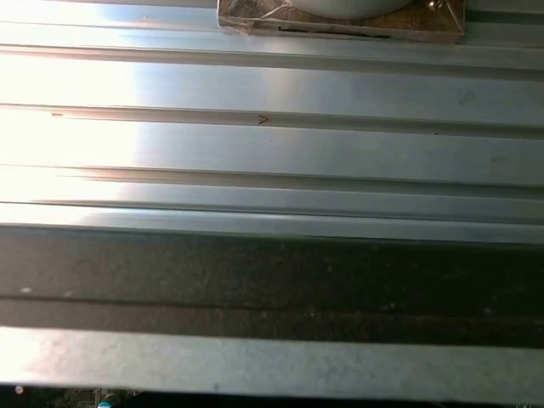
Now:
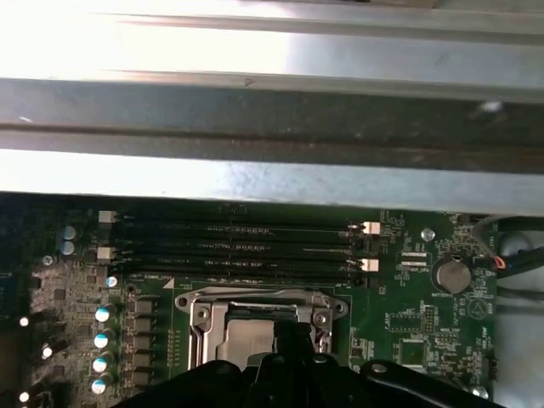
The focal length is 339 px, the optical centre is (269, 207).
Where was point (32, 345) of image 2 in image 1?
out of view
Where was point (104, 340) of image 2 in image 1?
out of view
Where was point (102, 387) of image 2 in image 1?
out of view
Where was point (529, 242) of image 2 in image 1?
out of view
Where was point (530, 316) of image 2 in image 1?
out of view
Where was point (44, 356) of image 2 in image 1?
out of view
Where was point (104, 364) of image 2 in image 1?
out of view
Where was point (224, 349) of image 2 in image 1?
out of view
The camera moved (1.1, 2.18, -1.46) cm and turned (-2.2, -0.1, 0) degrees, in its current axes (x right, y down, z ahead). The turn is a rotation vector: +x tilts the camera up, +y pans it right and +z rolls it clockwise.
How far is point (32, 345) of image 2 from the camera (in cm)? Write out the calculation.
In image 1: out of view, so can't triangulate
Depth by eye ≈ 19.9 cm
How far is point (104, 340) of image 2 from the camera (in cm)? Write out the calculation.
In image 1: out of view, so can't triangulate
Depth by eye ≈ 19.2 cm
